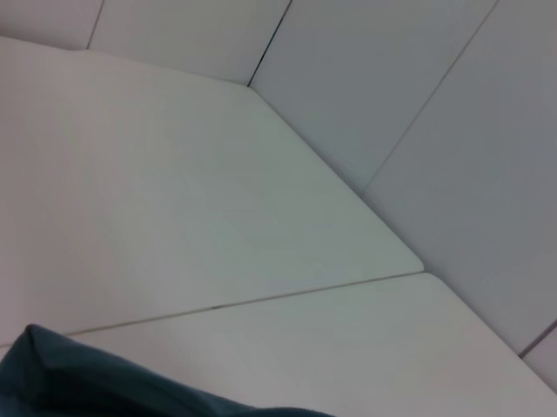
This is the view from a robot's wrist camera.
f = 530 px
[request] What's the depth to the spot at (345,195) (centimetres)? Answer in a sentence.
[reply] The z-distance from the camera to the spot at (345,195) is 96.7 cm.
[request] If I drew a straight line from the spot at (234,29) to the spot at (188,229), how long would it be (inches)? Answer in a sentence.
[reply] The actual distance between the spot at (234,29) and the spot at (188,229) is close to 22.1 in.
